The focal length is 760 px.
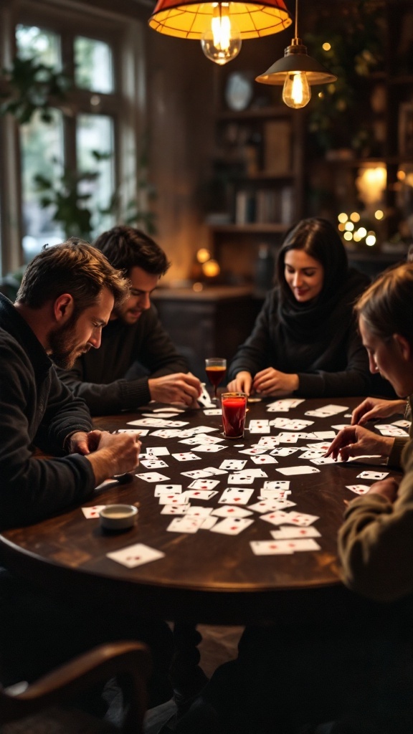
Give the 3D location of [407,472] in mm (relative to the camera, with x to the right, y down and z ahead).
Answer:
(360, 189, 1367)

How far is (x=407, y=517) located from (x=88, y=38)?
5.14 m

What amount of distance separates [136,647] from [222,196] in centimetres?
552

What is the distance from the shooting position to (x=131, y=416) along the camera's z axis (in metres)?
2.55

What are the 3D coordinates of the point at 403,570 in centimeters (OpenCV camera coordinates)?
(32, 34, 126)

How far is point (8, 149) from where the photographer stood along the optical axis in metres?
4.84

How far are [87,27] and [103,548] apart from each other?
4932mm

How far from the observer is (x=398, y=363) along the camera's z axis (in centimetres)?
153

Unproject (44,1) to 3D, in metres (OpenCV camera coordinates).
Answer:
(-1.04, -2.35, 4.91)

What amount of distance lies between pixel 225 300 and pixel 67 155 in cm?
152

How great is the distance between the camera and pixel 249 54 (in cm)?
614

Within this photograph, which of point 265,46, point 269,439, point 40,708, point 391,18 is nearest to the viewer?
point 40,708

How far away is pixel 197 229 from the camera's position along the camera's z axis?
21.2ft

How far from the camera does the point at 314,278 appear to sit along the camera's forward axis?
3123 millimetres

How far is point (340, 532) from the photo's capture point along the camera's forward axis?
1.35 m

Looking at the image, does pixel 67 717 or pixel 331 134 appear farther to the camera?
pixel 331 134

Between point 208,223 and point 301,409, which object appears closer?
point 301,409

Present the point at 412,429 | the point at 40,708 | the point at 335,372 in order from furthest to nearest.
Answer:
the point at 335,372
the point at 412,429
the point at 40,708

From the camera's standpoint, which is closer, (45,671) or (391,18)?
(45,671)

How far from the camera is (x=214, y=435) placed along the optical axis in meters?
2.27

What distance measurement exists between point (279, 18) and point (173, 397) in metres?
1.22

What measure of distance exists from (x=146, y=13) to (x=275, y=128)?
1290 mm

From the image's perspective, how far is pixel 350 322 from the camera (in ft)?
10.1
